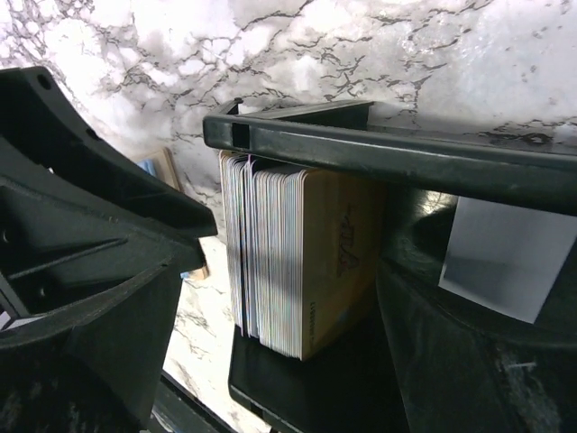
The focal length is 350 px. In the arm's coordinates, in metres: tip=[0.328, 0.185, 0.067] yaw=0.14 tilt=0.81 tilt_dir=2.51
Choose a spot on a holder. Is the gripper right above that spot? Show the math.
Holder: at (361, 149)
Spot straight below the gripper: (277, 265)
Gap right in the image ~ 0.049 m
Gap up in the image ~ 0.056 m
Image right, in the arm's axes = (cos(yaw), sin(yaw)) = (cos(0.14), sin(0.14)) = (0.990, 0.140)
Image up, in the arm's axes = (-sin(yaw), cos(yaw)) = (-0.140, 0.990)
Move = gap right * image right + gap up * image up = 0.049 * (0.990, 0.140) + 0.056 * (-0.140, 0.990) = (0.041, 0.062) m
Target = tip + move = (0.328, 0.185) + (0.041, 0.062) = (0.369, 0.247) m
Distance to move = sqrt(0.041**2 + 0.062**2) = 0.074 m
Lined up (within 0.02 m)? 0.074 >= 0.02, so no
